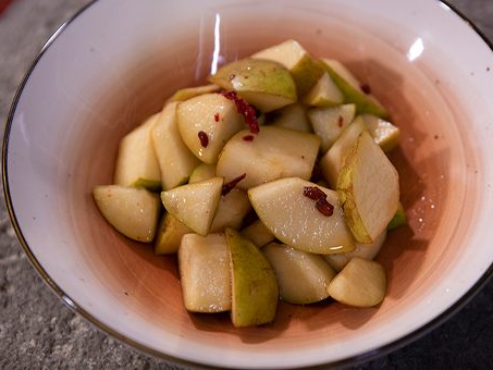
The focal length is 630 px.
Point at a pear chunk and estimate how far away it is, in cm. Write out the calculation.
Position in the image: (368, 188)
Edges: (366, 131), (370, 242)
Size in the image = √((370 − 366)² + (242 − 131)²) = 111 px
True size ≈ 4.1 cm
Depth = focal length × true size ÷ size in the image = 630 × 4.1 ÷ 111 = 23.3 cm
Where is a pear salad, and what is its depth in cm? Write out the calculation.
Position in the image: (265, 185)
Edges: (95, 200), (397, 174)
Size in the image = √((397 − 95)² + (200 − 174)²) = 303 px
True size ≈ 11.8 cm
Depth = focal length × true size ÷ size in the image = 630 × 11.8 ÷ 303 = 24.5 cm
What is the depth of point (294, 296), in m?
0.24
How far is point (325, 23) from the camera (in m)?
0.29
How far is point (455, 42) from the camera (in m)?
0.26
